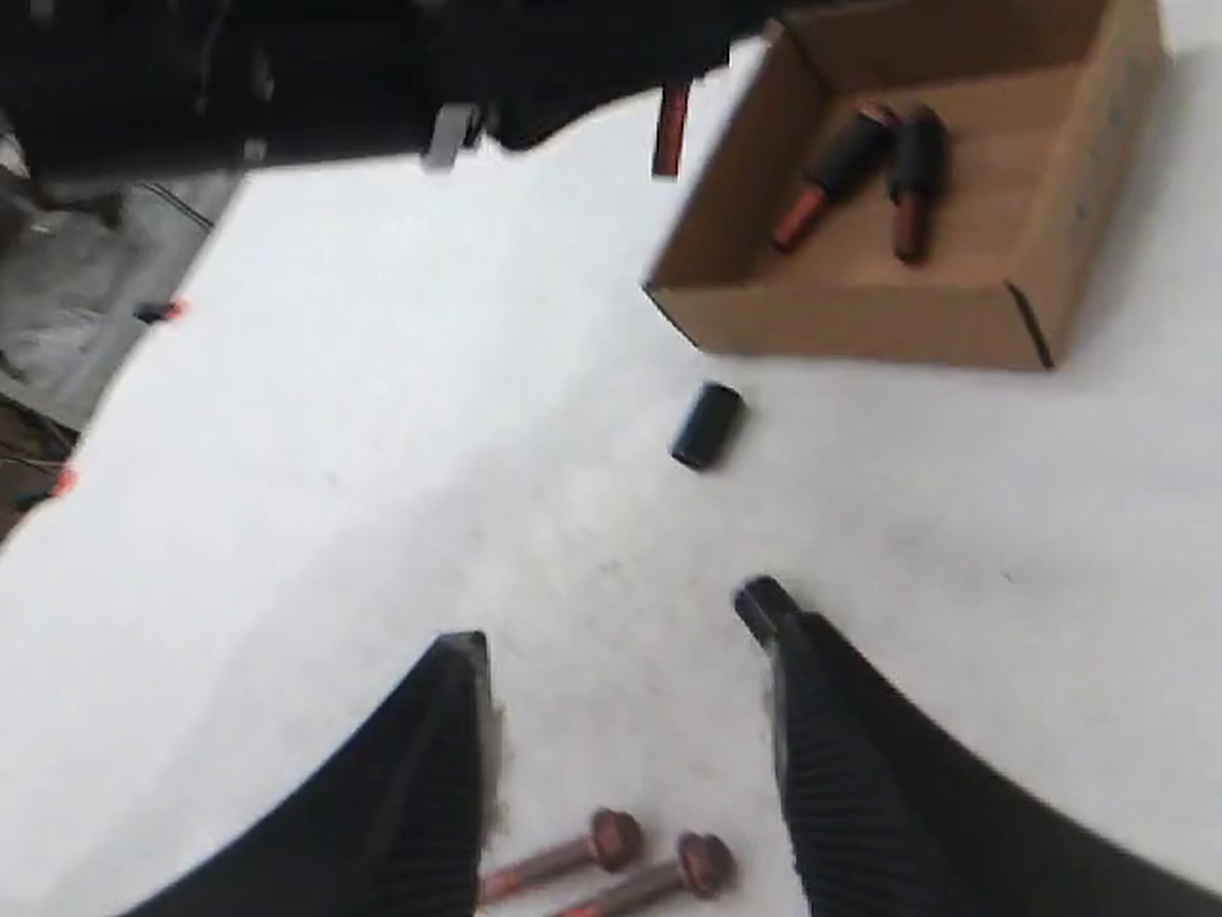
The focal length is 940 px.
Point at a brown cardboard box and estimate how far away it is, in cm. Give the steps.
Pixel: (1037, 85)
Opposite edges: (710, 164), (1118, 186)
Apparent span = √((1118 − 710)² + (186 − 164)²) = 409 px
Real span ≈ 15.4 cm
Distance from the camera = focal length × real span / apparent span = 940 × 15.4 / 409 = 35.4 cm
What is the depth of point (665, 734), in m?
0.317
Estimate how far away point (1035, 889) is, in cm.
6.6
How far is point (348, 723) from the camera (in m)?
0.402
